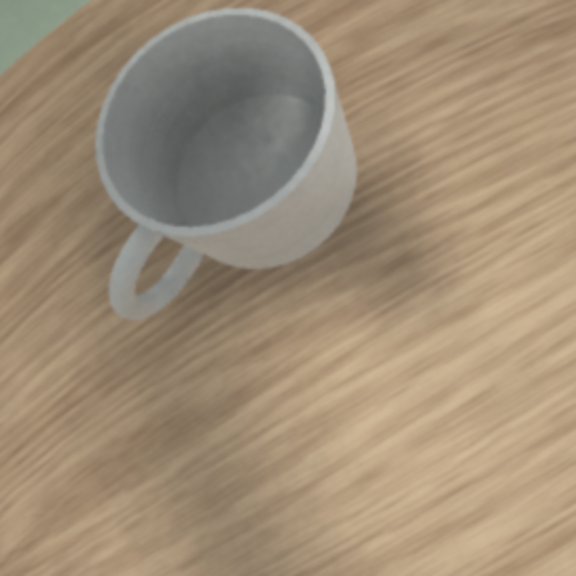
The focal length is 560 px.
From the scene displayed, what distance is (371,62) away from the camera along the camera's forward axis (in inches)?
10.18

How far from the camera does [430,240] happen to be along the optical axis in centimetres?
24.2

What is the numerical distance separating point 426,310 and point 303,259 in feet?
0.195

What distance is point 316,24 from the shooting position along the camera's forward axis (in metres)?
0.268

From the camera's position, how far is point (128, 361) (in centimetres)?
26.7

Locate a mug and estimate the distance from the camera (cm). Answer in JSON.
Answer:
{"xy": [223, 149], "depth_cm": 26.4}

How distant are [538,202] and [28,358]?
0.267 m

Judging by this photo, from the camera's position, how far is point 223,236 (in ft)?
0.619

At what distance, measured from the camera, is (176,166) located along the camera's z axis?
0.867 feet

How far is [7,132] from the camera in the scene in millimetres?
303

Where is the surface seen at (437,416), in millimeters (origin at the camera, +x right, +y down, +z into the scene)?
(65, 55, 232)

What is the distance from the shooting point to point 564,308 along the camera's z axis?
225mm

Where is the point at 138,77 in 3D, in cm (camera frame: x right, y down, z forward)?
(-6.0, -8.3, 20.7)
